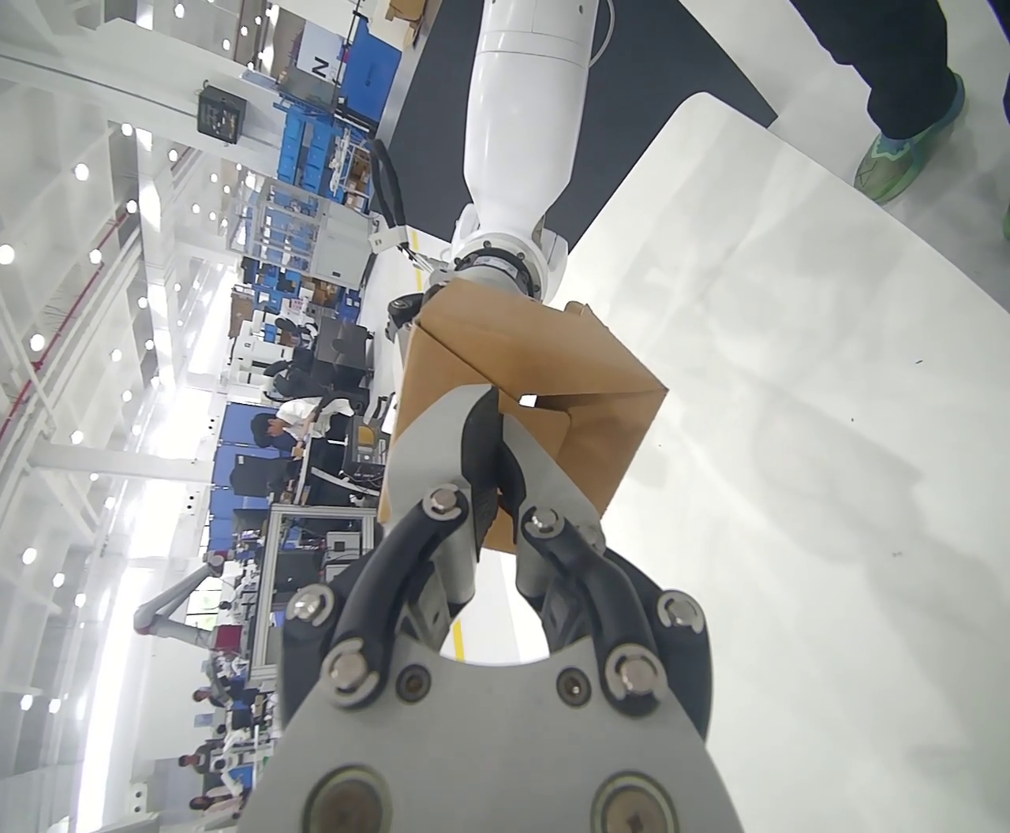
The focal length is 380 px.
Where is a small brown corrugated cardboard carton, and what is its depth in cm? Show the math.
Position in the image: (485, 337)
Edge pixels: (408, 351), (648, 427)
Apparent size = sqrt((648 - 408)**2 + (427 - 351)**2) = 252 px
Physical size ~ 9.5 cm
Depth = focal length * physical size / apparent size = 380 * 9.5 / 252 = 14.3 cm
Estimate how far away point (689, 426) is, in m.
0.374
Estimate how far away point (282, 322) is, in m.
4.650
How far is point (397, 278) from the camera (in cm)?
428.4
